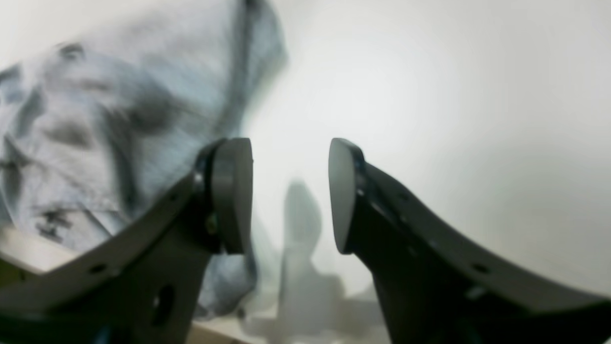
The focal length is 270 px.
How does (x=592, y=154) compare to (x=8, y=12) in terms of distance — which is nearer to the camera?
(x=592, y=154)

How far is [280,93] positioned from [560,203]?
16.9 centimetres

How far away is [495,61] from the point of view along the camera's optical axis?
0.15 metres

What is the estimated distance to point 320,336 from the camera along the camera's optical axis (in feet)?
0.57

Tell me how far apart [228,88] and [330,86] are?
0.210 feet

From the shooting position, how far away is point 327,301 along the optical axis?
17.2 cm

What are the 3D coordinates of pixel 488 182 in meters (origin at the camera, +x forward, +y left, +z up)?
(0.146, -0.098, -0.006)

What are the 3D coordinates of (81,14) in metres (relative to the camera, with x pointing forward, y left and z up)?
(0.255, 0.213, 0.150)

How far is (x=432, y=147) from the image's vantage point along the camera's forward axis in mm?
154

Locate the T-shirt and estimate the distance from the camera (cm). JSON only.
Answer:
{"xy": [110, 128], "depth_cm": 15.8}

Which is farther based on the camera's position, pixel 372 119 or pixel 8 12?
pixel 8 12

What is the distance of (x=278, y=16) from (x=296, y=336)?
21.5 cm

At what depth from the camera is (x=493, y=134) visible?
0.477ft

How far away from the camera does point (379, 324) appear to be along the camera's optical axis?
0.532ft

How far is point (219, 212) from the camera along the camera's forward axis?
82mm

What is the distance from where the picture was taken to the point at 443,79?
6.10 inches

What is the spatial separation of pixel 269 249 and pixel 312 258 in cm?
3.1

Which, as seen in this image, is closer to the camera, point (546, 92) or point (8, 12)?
point (546, 92)
